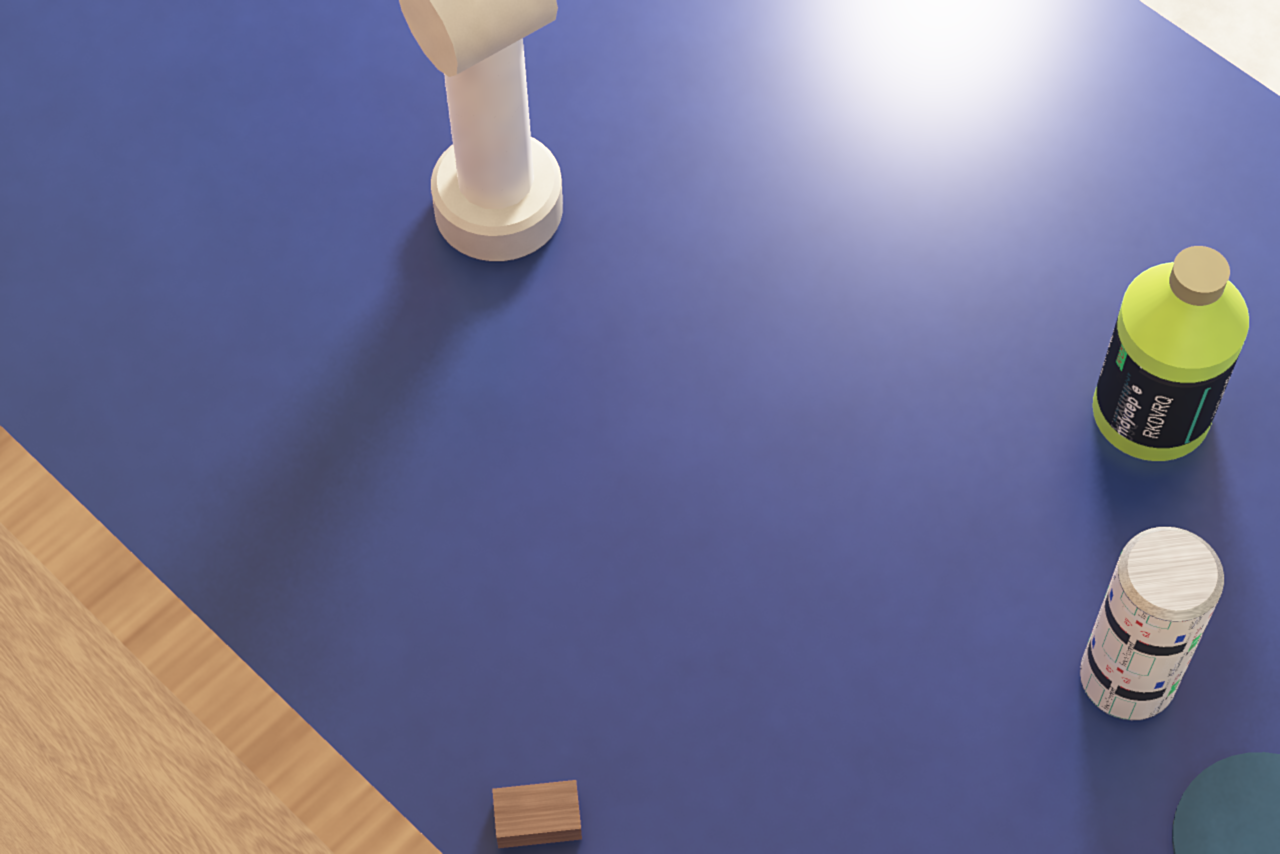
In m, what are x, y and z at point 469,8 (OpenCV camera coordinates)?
(-0.091, -0.223, 1.259)

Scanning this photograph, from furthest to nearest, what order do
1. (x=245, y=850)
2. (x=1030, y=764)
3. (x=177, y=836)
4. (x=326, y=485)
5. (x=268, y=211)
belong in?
(x=268, y=211)
(x=326, y=485)
(x=1030, y=764)
(x=177, y=836)
(x=245, y=850)

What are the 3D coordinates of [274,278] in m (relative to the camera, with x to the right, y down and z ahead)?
(-0.223, -0.091, 1.441)

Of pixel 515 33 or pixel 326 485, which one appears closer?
pixel 515 33

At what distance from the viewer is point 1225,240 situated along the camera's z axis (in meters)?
1.45

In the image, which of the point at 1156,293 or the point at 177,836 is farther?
the point at 1156,293

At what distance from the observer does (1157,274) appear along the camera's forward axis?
129.5 centimetres

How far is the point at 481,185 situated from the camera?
1.40m

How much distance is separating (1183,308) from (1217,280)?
25 millimetres

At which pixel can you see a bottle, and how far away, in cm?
[1171, 356], 128.2 cm

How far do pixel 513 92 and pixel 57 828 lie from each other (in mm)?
476

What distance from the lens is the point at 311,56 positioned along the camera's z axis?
1527 millimetres

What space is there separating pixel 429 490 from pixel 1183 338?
43.4 cm

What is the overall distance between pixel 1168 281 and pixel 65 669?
0.70 m

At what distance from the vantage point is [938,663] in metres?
1.31

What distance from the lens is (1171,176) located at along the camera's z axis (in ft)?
4.83

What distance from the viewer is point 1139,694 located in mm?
1257

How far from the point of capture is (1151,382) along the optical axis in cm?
130.5
